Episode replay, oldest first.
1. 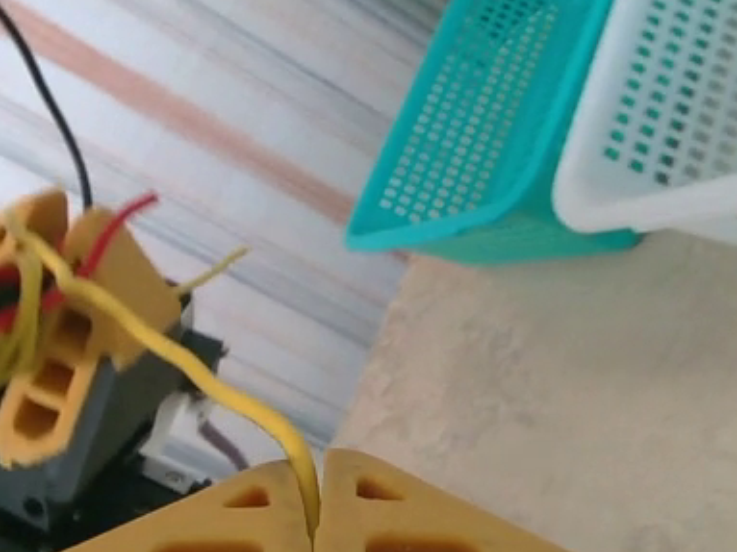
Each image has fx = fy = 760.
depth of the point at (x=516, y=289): 57.2 cm
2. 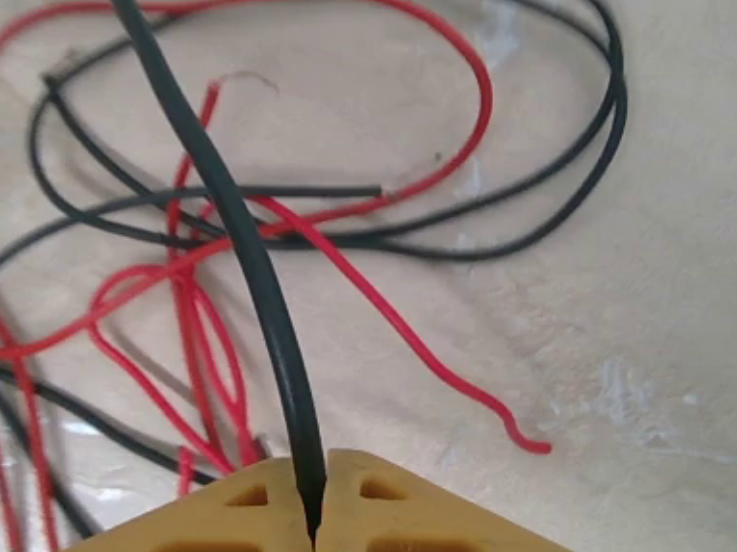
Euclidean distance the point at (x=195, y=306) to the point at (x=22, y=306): 5.3 cm
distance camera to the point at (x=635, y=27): 21.9 cm
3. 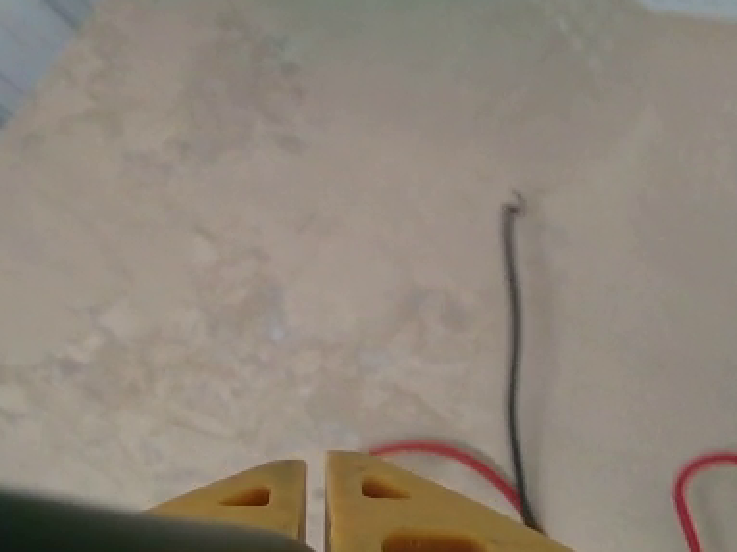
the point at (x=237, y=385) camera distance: 33.1 cm
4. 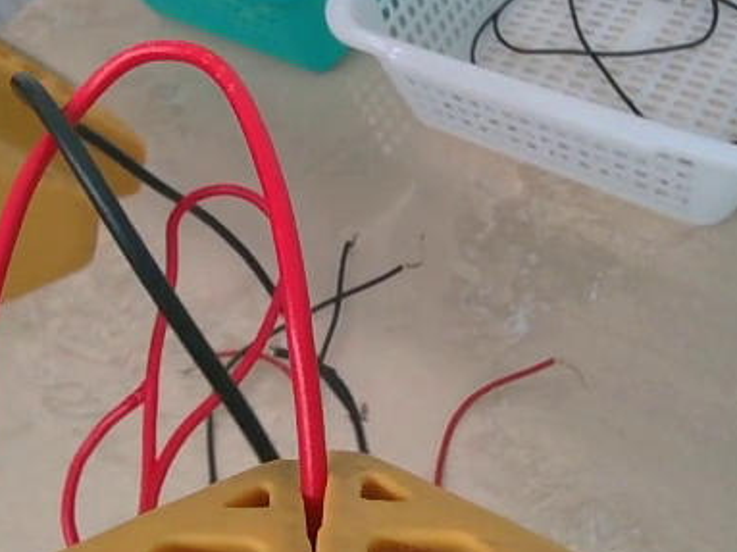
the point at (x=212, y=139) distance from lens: 52.6 cm
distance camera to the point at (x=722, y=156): 32.0 cm
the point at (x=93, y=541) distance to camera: 7.1 cm
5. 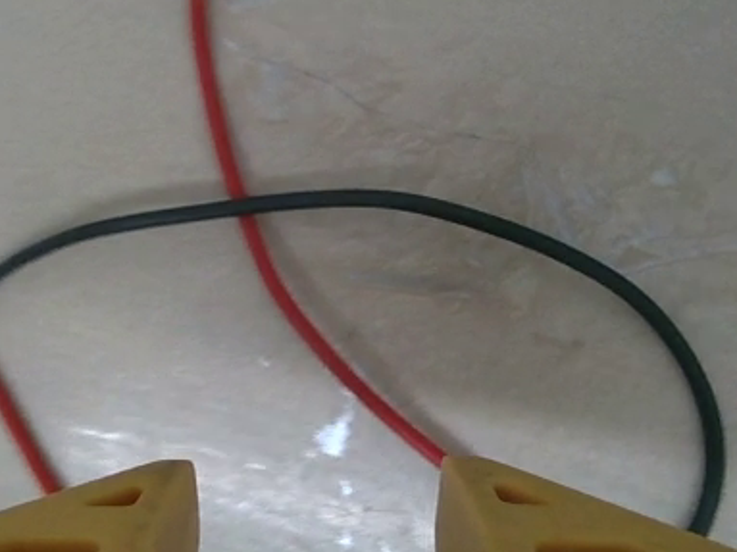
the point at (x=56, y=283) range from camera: 14.9 cm
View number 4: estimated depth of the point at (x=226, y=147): 51.9 cm
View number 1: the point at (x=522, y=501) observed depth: 45.9 cm
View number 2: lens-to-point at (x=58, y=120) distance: 22.5 cm
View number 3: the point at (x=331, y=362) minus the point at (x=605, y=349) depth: 4.8 cm
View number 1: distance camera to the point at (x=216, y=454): 74.6 cm
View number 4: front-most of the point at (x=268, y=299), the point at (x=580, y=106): the point at (x=580, y=106)
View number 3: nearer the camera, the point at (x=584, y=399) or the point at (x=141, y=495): the point at (x=584, y=399)
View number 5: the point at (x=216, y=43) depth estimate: 13.8 cm
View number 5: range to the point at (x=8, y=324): 15.2 cm
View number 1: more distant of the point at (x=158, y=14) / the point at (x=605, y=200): the point at (x=158, y=14)
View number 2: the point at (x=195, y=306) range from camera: 21.4 cm
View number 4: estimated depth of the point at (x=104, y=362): 44.4 cm
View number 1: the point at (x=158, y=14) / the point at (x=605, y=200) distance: 56.2 cm
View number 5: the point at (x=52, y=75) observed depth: 14.3 cm
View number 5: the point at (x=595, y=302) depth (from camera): 13.5 cm
